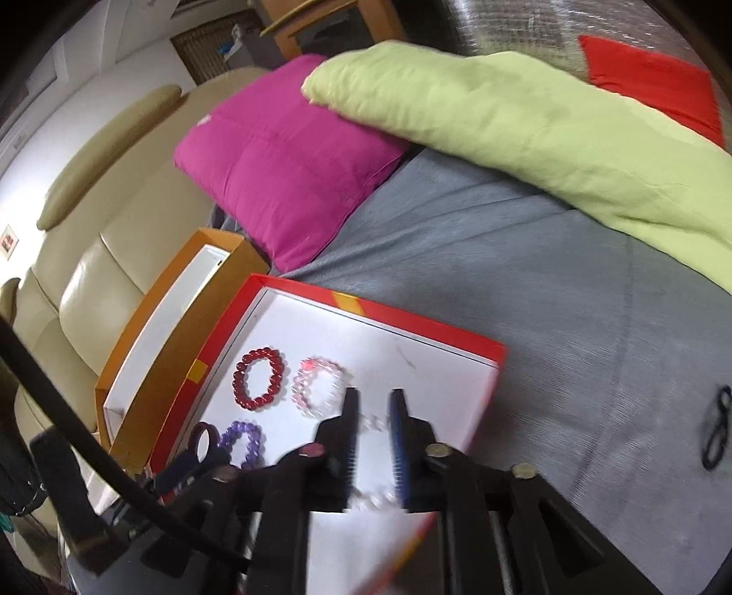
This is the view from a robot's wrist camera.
Say how far the surface at (316, 88) is from the surface at (334, 106). Tell me briefly.
Roughly 43 millimeters.
Is the surface at (417, 214) less than 400 millimeters out from the lens? True or false?
True
I want to know how far the surface at (416, 217) is from the camera. Tell me briefly.
283 millimeters.
Depth reading at the surface at (368, 120)? Tell me briefly.
262 millimeters or so.
Is it the surface at (541, 383) or the surface at (334, 106) that's farther from the camera? Tell me briefly.
Looks like the surface at (334, 106).
How far does the surface at (416, 217) sit from the surface at (249, 292)? Tell me briefly.
Estimated: 197 millimeters.
how far is it the surface at (368, 120) to the surface at (417, 214)
Tell me briefly.
approx 130 millimeters
does the surface at (249, 292) sit further than 120 millimeters away from the lens
True or false?
True
